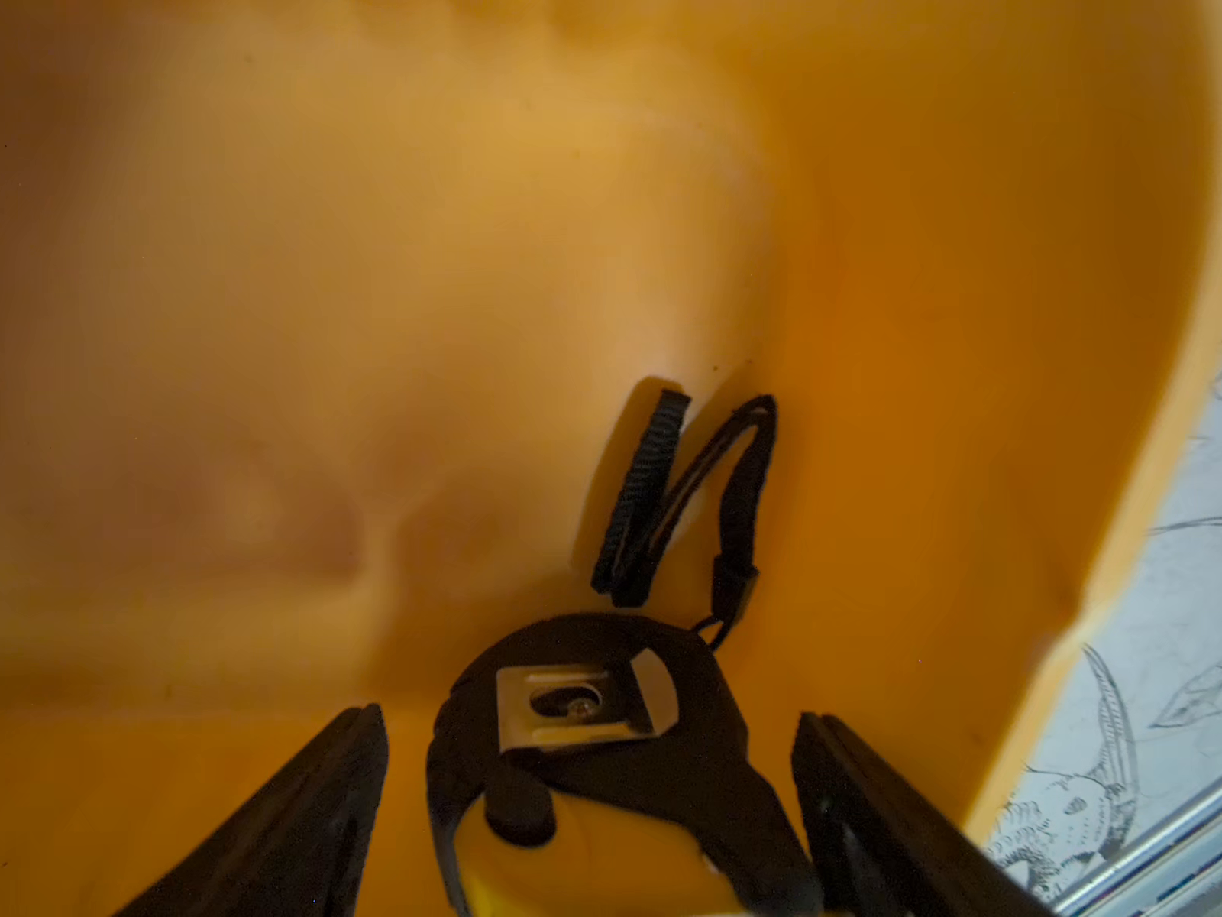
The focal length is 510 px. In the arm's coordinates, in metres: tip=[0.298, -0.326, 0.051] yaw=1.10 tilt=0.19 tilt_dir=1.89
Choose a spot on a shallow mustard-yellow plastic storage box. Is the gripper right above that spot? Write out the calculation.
Shallow mustard-yellow plastic storage box: pixel (303, 262)
Going straight down, the gripper lands at: (597, 740)
Gap right in the image ≈ -0.049 m
Gap up in the image ≈ 0.079 m
Image right, in the arm's axes = (cos(yaw), sin(yaw)) = (cos(1.10), sin(1.10)) = (0.454, 0.891)
Image up, in the arm's axes = (-sin(yaw), cos(yaw)) = (-0.891, 0.454)
Move = gap right × image right + gap up × image up = -0.049 × (0.454, 0.891) + 0.079 × (-0.891, 0.454) = (-0.093, -0.008) m
Target = tip + move = (0.298, -0.326) + (-0.093, -0.008) = (0.205, -0.334) m
Length of the move = √((-0.093)² + (-0.008)²) = 0.093 m
Lined up (within 0.02 m)? 0.093 ≥ 0.02, so no
